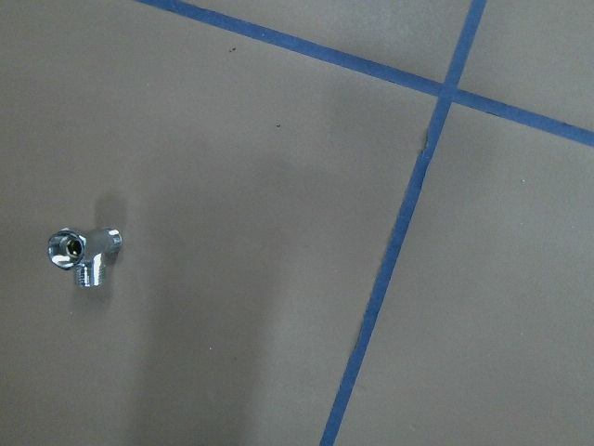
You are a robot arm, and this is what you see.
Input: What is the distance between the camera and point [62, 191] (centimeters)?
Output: 32.5 cm
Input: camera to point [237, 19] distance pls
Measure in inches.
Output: 12.4 in
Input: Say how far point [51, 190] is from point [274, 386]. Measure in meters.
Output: 0.224 m
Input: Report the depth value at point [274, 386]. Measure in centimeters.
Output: 32.5 cm
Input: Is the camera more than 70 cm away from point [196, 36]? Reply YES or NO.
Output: NO
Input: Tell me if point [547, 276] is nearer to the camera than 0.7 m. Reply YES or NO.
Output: YES
